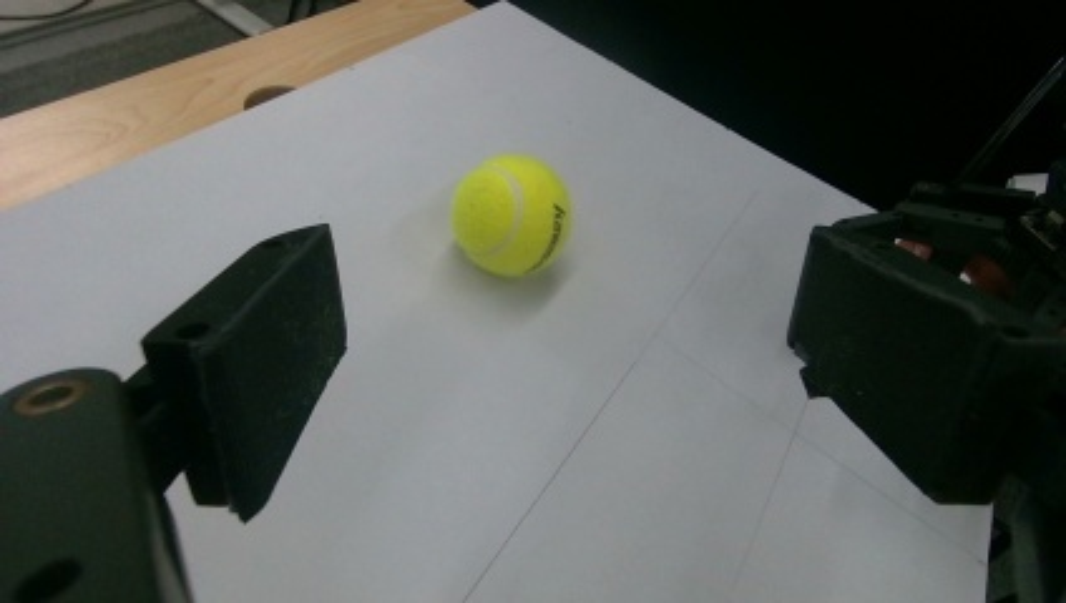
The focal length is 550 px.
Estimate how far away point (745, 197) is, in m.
0.426
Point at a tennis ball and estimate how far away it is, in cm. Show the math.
Position in the image: (511, 219)
Endpoints: (511, 157), (511, 275)
Apparent size = 275 - 157 = 118 px
Physical size ~ 6.2 cm
Distance from the camera = focal length * physical size / apparent size = 550 * 6.2 / 118 = 28.9 cm
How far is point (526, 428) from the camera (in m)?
0.266
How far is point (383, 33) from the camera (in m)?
0.499
